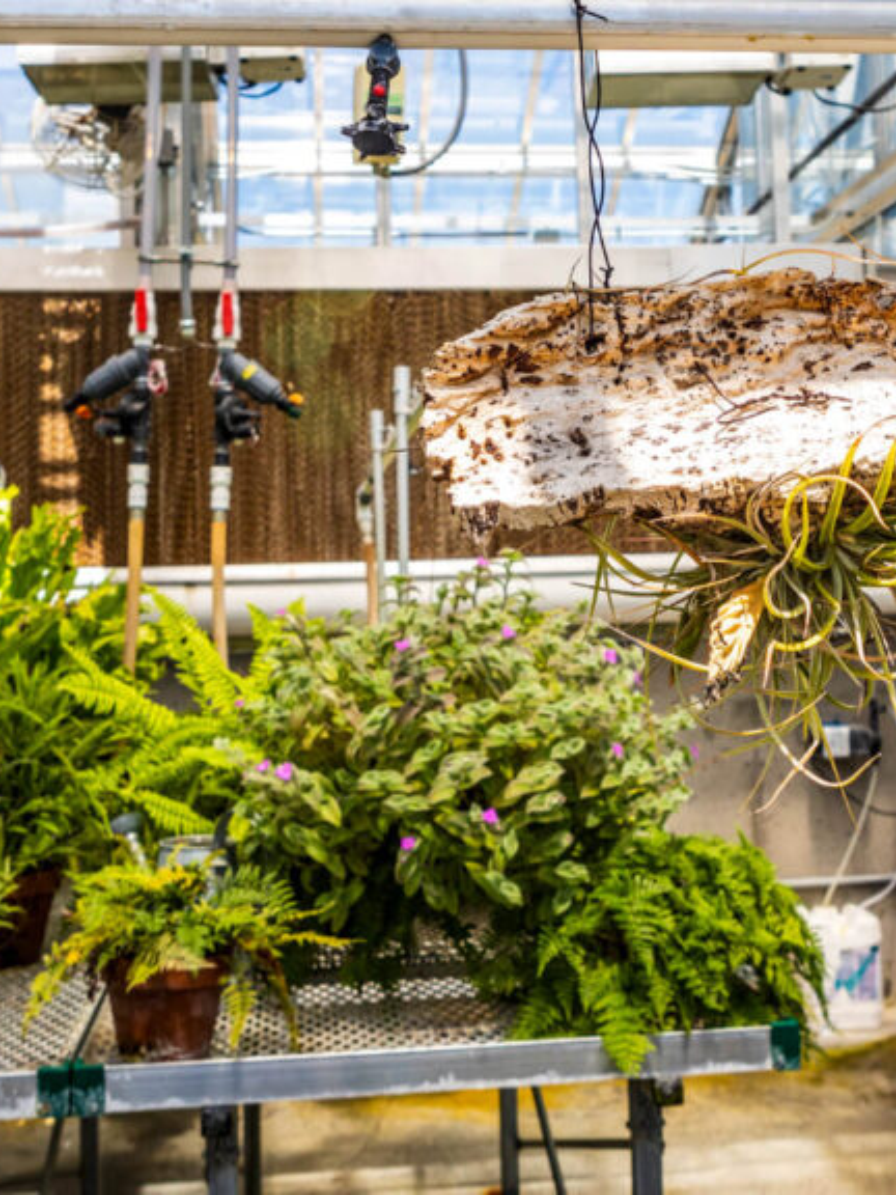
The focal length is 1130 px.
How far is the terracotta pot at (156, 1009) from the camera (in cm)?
162.4
